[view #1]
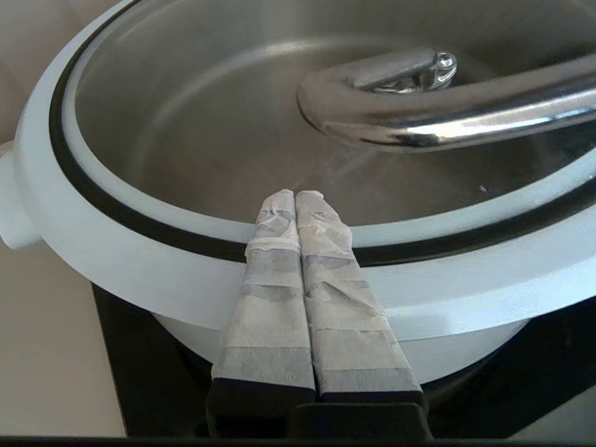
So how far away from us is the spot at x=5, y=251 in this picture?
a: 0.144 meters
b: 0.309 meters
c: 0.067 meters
b
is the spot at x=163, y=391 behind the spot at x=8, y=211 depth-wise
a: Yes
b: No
a
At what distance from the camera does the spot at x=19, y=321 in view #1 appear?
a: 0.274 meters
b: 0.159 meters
a
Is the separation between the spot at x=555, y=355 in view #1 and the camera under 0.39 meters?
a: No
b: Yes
b
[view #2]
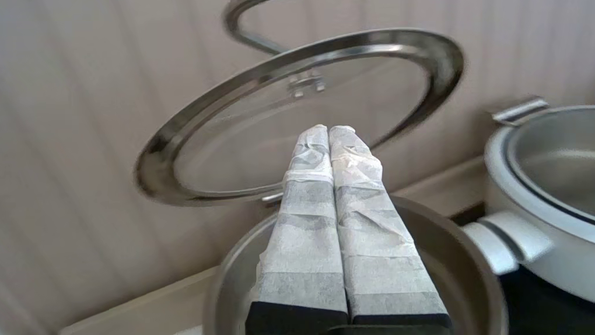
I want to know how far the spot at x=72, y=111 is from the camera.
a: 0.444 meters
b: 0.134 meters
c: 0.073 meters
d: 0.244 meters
a
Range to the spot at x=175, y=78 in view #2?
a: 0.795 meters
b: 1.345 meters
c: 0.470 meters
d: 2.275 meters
c
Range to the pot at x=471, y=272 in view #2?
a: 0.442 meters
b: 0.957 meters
a
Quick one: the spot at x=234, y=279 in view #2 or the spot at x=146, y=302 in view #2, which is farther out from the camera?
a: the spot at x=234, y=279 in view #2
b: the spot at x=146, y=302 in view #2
b
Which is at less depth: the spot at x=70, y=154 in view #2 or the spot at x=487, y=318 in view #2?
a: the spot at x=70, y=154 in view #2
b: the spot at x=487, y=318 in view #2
b
